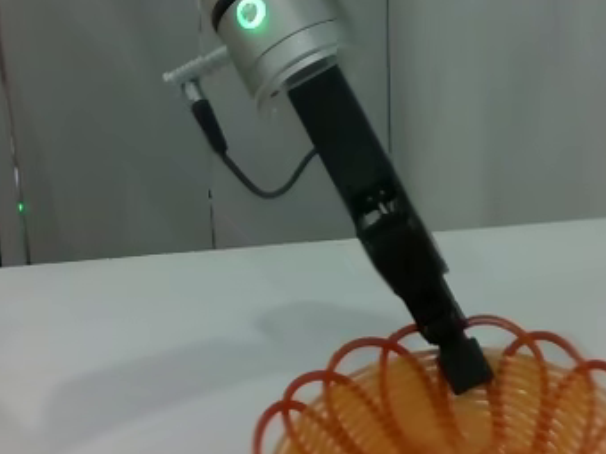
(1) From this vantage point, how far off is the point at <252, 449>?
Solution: 0.507 m
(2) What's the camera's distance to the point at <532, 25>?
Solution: 1.087 m
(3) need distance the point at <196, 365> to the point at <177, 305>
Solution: 0.082 m
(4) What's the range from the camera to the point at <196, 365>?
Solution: 0.589 m
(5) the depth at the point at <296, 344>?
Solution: 0.610 m
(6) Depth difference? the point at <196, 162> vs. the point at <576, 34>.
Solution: 0.550 m
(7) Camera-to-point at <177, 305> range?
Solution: 0.664 m
